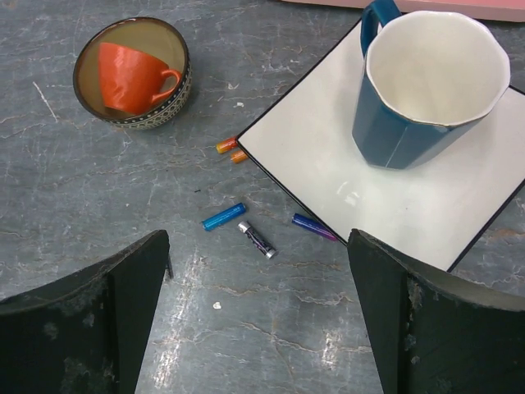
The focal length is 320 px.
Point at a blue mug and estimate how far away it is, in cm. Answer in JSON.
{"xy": [436, 74], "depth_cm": 20.9}
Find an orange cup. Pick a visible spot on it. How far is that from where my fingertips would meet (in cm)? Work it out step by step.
Where the fingertips would meet: pixel (256, 236), depth ≈ 14.9 cm
Orange cup: pixel (132, 75), depth ≈ 29.0 cm
Forward = object depth − fingertip depth = 29.0 − 14.9 = 14.1 cm
Right of the fingertips ≈ -11.5 cm
Down from the fingertips ≈ -12.9 cm
Straight-line distance = √(forward² + right² + down²) = √(14.1² + (-11.5)² + (-12.9)²) = 22.3 cm
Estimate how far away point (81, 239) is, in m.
0.32
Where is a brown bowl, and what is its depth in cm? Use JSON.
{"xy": [152, 36], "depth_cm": 31.1}
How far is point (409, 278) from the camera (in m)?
0.09
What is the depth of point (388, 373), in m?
0.10
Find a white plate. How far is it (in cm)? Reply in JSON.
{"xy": [431, 209], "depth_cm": 27.8}
